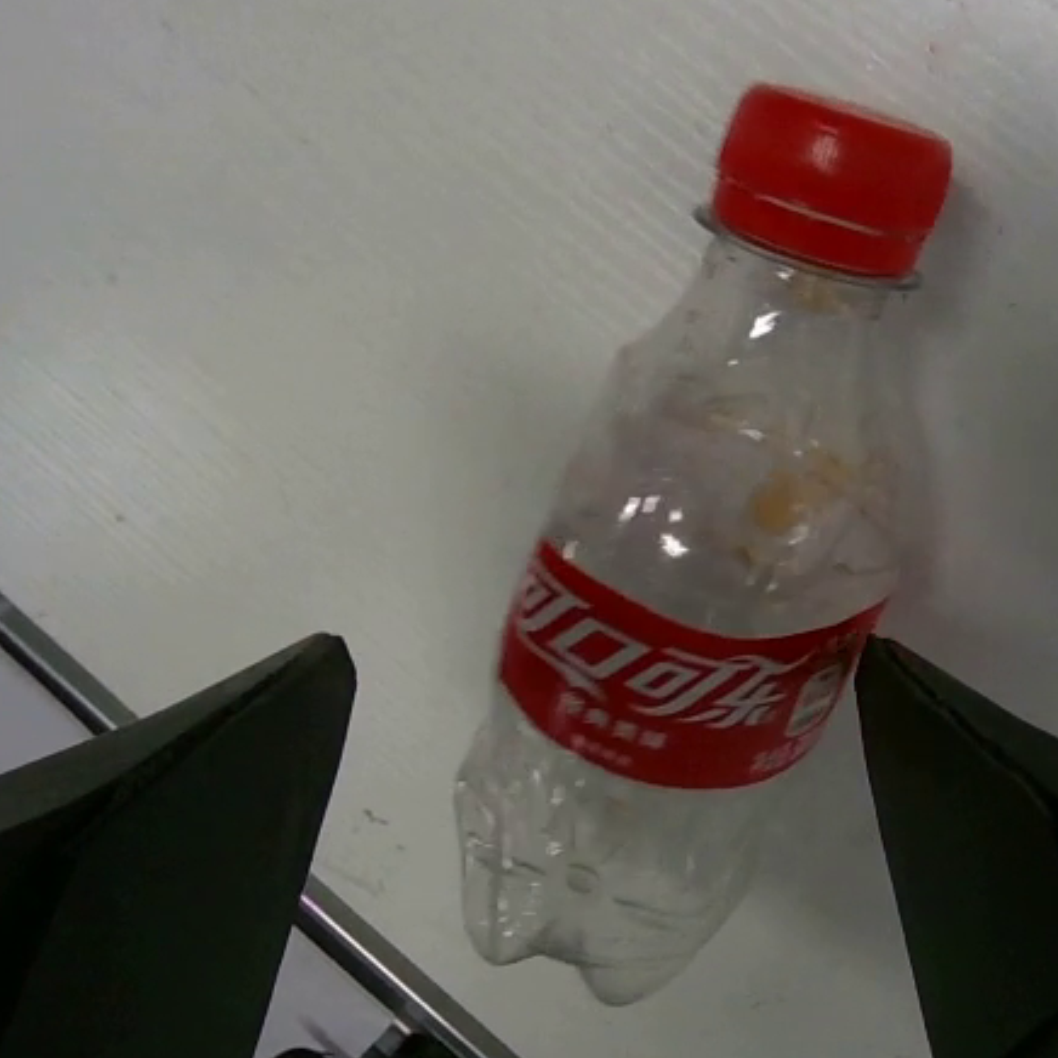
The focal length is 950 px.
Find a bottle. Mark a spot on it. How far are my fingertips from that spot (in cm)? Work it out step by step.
Where the fingertips would meet: at (603, 657), depth ≈ 14.9 cm
Bottle: at (721, 554), depth ≈ 12.9 cm
Forward = object depth - fingertip depth = 12.9 - 14.9 = -2.0 cm
Right of the fingertips ≈ 1.7 cm
Down from the fingertips ≈ -1.6 cm
Total distance = √(forward² + right² + down²) = √((-2.0)² + 1.7² + (-1.6)²) = 3.1 cm
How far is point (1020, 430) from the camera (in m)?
0.160
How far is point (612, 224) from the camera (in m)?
0.173
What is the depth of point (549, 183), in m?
0.175
